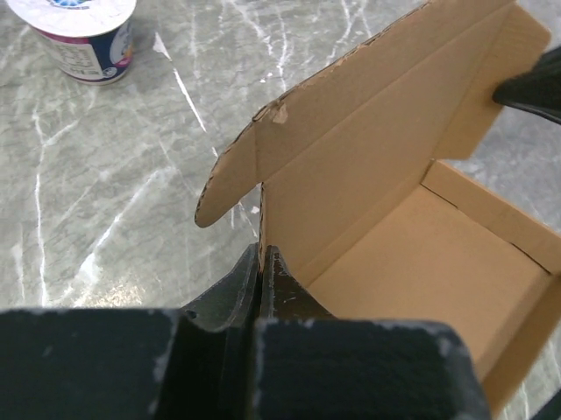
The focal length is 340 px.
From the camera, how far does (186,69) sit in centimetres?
28.7

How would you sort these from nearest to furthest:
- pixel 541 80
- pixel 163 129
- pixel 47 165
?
1. pixel 541 80
2. pixel 47 165
3. pixel 163 129

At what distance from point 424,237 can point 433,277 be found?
0.035 metres

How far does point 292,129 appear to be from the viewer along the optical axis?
0.109 meters

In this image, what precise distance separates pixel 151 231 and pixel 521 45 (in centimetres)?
26.1

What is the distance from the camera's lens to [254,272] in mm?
108

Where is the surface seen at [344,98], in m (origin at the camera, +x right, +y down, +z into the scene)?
(0.023, -0.041, 0.122)

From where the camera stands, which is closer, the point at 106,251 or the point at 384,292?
the point at 106,251

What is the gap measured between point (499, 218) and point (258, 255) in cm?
25.6

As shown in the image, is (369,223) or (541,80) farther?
(369,223)

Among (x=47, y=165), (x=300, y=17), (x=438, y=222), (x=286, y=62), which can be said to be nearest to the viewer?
(x=47, y=165)

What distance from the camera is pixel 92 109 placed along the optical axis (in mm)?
255

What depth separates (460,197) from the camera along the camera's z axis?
11.77 inches

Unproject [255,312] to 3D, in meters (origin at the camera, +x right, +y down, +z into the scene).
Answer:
(-0.006, 0.024, 0.083)

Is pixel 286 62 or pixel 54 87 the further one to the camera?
pixel 286 62

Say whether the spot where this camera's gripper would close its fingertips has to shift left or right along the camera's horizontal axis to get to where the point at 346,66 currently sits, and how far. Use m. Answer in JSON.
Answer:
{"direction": "right", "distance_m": 0.028}

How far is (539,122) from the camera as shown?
39.8 centimetres

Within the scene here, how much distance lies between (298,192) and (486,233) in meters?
0.236

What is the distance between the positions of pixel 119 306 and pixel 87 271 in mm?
31

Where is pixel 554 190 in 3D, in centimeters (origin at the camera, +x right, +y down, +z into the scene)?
(30.1, -2.4, 37.1)

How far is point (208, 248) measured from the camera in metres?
0.250

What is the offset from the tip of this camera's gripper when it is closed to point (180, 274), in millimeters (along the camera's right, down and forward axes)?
(-63, 26, 90)

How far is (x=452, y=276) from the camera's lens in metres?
0.279

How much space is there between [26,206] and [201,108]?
0.143m

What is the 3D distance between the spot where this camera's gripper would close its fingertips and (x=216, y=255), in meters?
0.109

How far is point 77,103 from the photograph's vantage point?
25.4 centimetres

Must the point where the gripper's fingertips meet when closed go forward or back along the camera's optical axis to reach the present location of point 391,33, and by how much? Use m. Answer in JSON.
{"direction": "back", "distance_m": 0.028}
